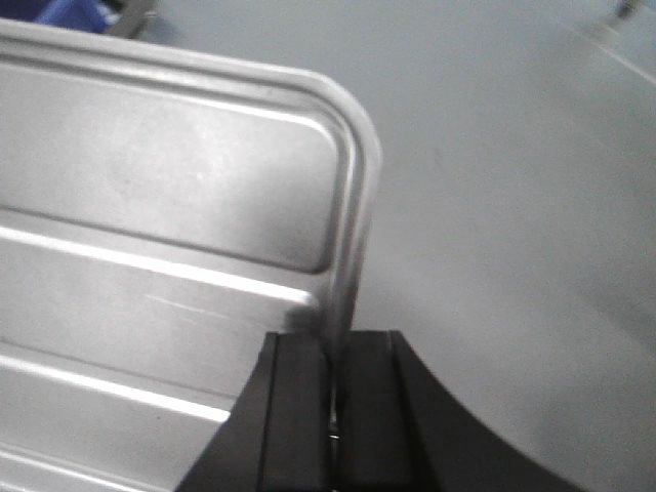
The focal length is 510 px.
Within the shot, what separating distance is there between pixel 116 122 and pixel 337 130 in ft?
0.16

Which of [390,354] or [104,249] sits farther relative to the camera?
[104,249]

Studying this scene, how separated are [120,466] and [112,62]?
0.12 meters

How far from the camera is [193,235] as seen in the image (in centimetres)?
12.1

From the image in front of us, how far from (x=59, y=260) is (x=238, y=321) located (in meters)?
0.05

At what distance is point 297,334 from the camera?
0.348 feet

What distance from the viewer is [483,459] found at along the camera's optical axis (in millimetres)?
67

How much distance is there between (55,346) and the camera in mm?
142

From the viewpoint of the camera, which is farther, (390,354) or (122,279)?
(122,279)

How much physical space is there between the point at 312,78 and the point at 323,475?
0.232 feet

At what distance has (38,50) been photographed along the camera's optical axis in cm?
10.9

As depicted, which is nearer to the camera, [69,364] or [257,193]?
[257,193]

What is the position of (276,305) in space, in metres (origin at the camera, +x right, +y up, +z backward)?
(-0.012, -0.019, -0.122)

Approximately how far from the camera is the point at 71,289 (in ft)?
0.43

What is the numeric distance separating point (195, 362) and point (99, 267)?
3.5cm

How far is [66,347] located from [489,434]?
0.12 metres

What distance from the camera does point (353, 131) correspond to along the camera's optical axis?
0.10m

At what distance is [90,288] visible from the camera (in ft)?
0.43

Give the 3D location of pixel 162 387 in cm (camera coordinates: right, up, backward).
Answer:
(-4.5, -4.4, -14.1)

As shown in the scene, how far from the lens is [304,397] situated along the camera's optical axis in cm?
8.6

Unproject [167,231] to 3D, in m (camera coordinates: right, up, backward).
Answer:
(-0.038, -0.001, -0.122)
